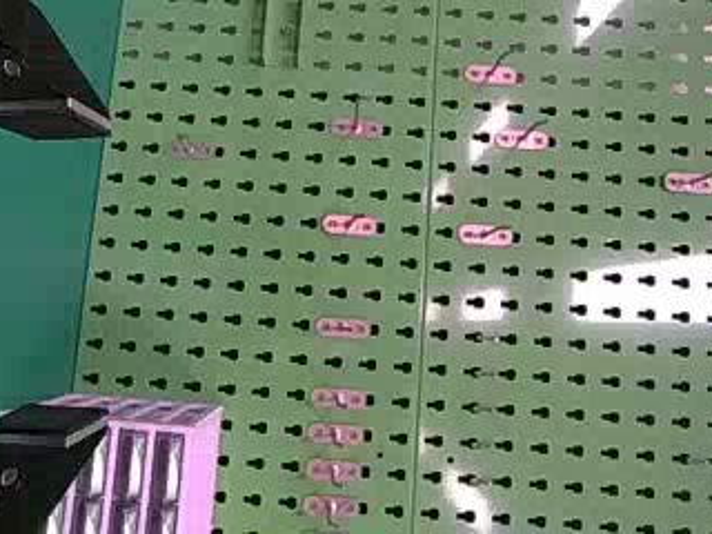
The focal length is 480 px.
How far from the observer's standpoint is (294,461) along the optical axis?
67.5 cm

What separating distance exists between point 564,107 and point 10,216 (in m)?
0.769

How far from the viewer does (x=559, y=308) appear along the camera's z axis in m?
0.718

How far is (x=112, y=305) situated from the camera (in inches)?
26.74

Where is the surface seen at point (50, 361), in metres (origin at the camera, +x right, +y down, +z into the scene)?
(-0.406, 0.125, 0.604)

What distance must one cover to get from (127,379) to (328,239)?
1.193 feet

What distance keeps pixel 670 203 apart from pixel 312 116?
1.806 feet

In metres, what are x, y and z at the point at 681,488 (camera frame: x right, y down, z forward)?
(0.455, 0.311, 0.700)

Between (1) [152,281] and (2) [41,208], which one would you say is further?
(1) [152,281]

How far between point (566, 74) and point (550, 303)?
0.354m

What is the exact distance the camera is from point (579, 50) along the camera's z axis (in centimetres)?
77.2

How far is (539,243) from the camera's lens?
28.63 inches

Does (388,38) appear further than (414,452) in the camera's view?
Yes

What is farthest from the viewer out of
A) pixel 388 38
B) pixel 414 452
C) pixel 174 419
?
pixel 388 38

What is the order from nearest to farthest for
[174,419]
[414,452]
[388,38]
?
[174,419] < [414,452] < [388,38]

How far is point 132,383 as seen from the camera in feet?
2.204

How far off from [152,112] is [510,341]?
64.3 cm

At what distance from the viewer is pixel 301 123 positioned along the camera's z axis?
0.728 metres

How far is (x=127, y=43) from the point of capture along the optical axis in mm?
726

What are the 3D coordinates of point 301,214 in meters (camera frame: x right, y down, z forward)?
(-0.082, -0.078, 0.712)

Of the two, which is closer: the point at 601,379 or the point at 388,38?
the point at 601,379

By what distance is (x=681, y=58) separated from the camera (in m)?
0.779

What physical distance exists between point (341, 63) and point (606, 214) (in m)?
0.459
